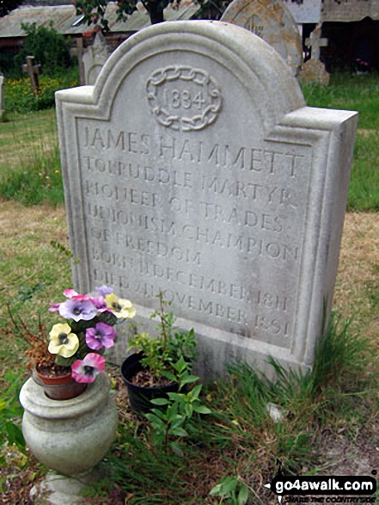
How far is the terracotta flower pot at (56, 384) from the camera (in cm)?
214.1
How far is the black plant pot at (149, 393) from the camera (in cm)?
273.4
